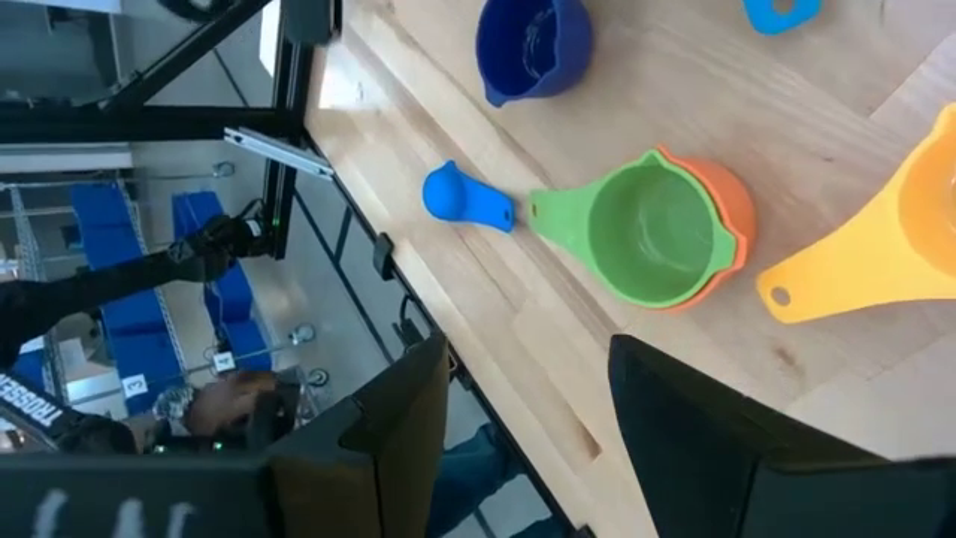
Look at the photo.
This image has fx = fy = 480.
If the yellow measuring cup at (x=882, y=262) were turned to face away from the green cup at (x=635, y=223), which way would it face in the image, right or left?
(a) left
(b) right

(b)

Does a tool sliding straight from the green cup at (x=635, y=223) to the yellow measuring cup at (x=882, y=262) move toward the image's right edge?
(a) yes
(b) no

(a)

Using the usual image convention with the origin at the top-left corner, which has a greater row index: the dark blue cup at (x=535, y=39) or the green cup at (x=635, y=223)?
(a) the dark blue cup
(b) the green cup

(b)

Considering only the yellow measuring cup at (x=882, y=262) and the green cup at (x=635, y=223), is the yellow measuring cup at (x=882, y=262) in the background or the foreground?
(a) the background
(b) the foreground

(b)

